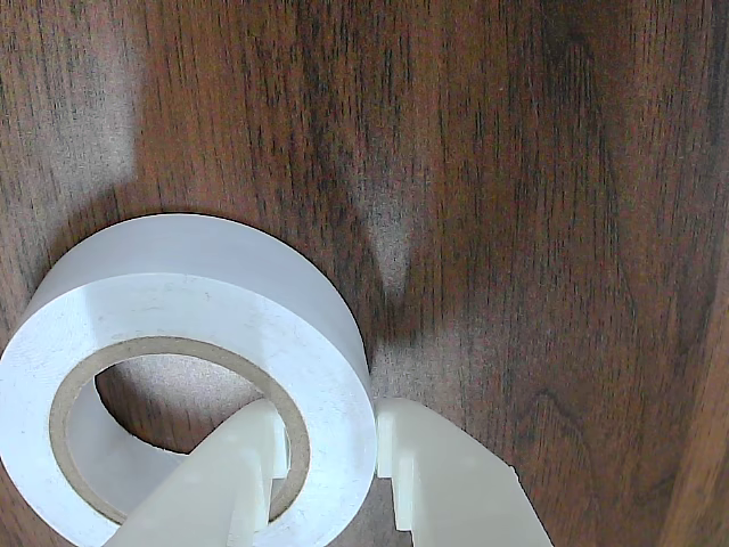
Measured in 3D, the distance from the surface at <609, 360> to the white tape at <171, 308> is 0.20 m.
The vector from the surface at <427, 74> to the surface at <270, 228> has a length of 0.08 m.
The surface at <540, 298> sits 0.13 m from the camera.
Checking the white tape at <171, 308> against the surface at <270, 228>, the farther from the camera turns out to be the surface at <270, 228>.
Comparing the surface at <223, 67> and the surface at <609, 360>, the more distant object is the surface at <609, 360>.
